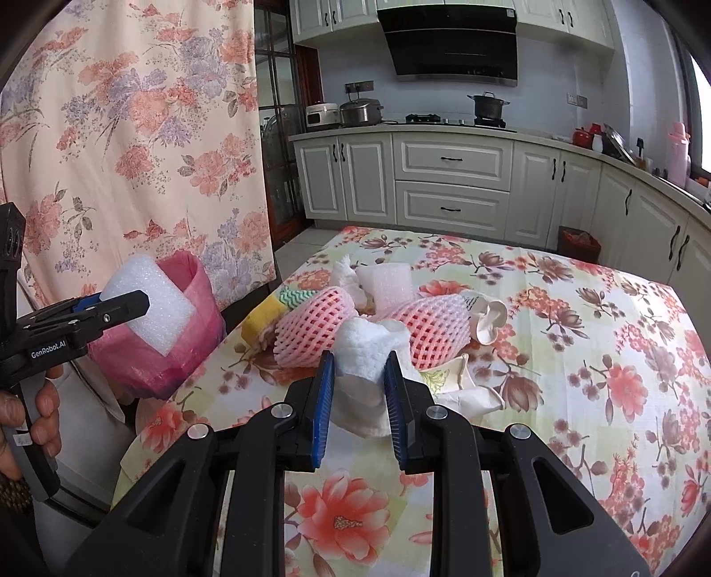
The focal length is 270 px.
(1) Which is closer to the camera if you compare point x=311, y=175 and point x=354, y=479?
Solution: point x=354, y=479
(2) At what distance from the camera does point x=316, y=514 appear? (Unit: feet)
Solution: 0.5 ft
(3) As seen in the photo, which lies farther from the camera: point x=446, y=160 or point x=195, y=318?
Solution: point x=446, y=160
(4) Report the depth value at point x=526, y=111. (Unit: feet)
Solution: 4.4 ft
